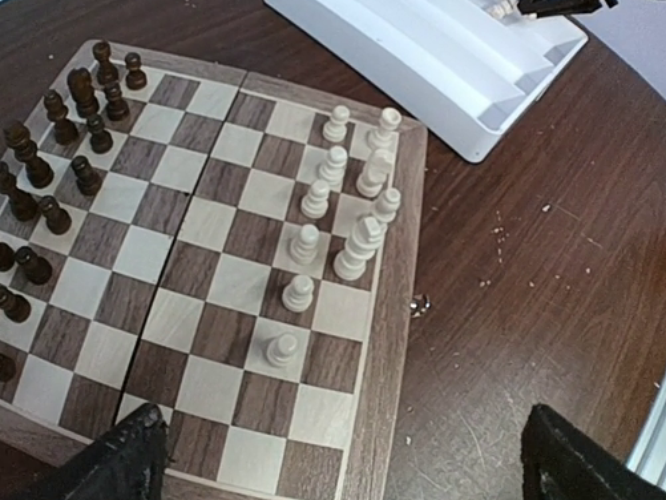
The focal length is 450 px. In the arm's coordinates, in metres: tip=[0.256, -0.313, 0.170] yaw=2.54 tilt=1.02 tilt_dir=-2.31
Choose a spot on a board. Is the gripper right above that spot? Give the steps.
Board: at (160, 309)
Where the gripper would land: (289, 449)
Error right in the image ≈ -0.075 m
Error up in the image ≈ 0.067 m
Image right, in the arm's axes = (cos(yaw), sin(yaw)) = (cos(2.54), sin(2.54)) = (-0.824, 0.566)
Image up, in the arm's axes = (-sin(yaw), cos(yaw)) = (-0.566, -0.824)
Move = error right × image right + error up × image up = -0.075 × (-0.824, 0.566) + 0.067 × (-0.566, -0.824) = (0.024, -0.098) m
Target = tip + move = (0.256, -0.313) + (0.024, -0.098) = (0.280, -0.411) m
Length of the move = √(0.024² + (-0.098)²) = 0.101 m
Lined up (within 0.02 m)? 0.101 ≥ 0.02, so no
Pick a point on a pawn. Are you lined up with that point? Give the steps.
Pawn: at (35, 266)
Where the gripper would land: (289, 449)
Error right in the image ≈ -0.148 m
Error up in the image ≈ 0.074 m
Image right, in the arm's axes = (cos(yaw), sin(yaw)) = (cos(2.54), sin(2.54)) = (-0.824, 0.566)
Image up, in the arm's axes = (-sin(yaw), cos(yaw)) = (-0.566, -0.824)
Move = error right × image right + error up × image up = -0.148 × (-0.824, 0.566) + 0.074 × (-0.566, -0.824) = (0.080, -0.145) m
Target = tip + move = (0.256, -0.313) + (0.080, -0.145) = (0.336, -0.458) m
Length of the move = √(0.080² + (-0.145)²) = 0.166 m
Lined up (within 0.02 m)? 0.166 ≥ 0.02, so no
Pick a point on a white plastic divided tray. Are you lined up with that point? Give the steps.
White plastic divided tray: at (414, 27)
Where the gripper would land: (289, 449)
Error right in the image ≈ 0.095 m
Error up in the image ≈ 0.364 m
Image right, in the arm's axes = (cos(yaw), sin(yaw)) = (cos(2.54), sin(2.54)) = (-0.824, 0.566)
Image up, in the arm's axes = (-sin(yaw), cos(yaw)) = (-0.566, -0.824)
Move = error right × image right + error up × image up = 0.095 × (-0.824, 0.566) + 0.364 × (-0.566, -0.824) = (-0.284, -0.246) m
Target = tip + move = (0.256, -0.313) + (-0.284, -0.246) = (-0.028, -0.559) m
Length of the move = √((-0.284)² + (-0.246)²) = 0.376 m
Lined up (within 0.02 m)? 0.376 ≥ 0.02, so no
